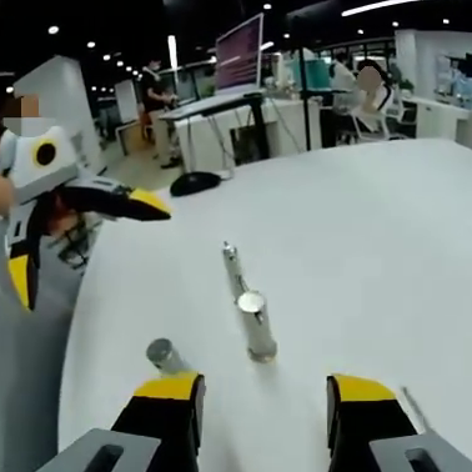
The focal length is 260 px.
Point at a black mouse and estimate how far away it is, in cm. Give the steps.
Position in the image: (189, 184)
Edge pixels: (170, 187), (219, 176)
Size in pixels = sqrt((219 - 170)^2 + (187 - 176)^2) = 50 px
True size ≈ 10.4 cm
Depth = focal length * true size / size in pixels = 260 * 10.4 / 50 = 54.1 cm
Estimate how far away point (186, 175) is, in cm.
51.9
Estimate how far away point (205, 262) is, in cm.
32.8
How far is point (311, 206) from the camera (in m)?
0.409
